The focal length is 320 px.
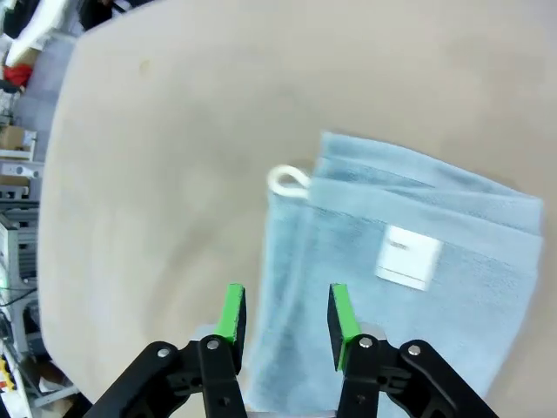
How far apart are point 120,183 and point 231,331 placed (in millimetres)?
277

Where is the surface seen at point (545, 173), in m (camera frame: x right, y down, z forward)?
(0.167, -0.026, 0.146)

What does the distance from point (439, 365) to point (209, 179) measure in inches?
8.77

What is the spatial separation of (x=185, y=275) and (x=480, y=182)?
249mm

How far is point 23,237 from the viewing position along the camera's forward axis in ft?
3.489

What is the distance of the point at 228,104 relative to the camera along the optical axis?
253 millimetres

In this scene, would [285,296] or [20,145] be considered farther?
[20,145]

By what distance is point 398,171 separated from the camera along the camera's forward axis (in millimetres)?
192

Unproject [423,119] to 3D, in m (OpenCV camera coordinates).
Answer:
(0.093, -0.062, 0.184)

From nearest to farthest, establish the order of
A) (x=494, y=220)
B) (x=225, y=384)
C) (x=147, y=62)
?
(x=225, y=384), (x=494, y=220), (x=147, y=62)

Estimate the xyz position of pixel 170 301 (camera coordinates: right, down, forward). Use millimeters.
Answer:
(-107, 85, 287)

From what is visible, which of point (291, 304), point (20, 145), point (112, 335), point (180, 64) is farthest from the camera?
point (20, 145)

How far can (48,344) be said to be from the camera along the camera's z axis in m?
0.476

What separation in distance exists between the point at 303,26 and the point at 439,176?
0.157 metres

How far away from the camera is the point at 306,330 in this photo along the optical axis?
0.210 meters

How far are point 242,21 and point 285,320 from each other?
25.7 cm

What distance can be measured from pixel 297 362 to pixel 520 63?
0.264m

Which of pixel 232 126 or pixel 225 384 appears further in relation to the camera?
pixel 232 126

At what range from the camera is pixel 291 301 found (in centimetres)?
21.4

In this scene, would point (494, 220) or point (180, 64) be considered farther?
point (180, 64)

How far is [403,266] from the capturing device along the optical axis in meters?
0.190

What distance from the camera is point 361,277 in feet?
0.659

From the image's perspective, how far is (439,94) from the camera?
178 millimetres
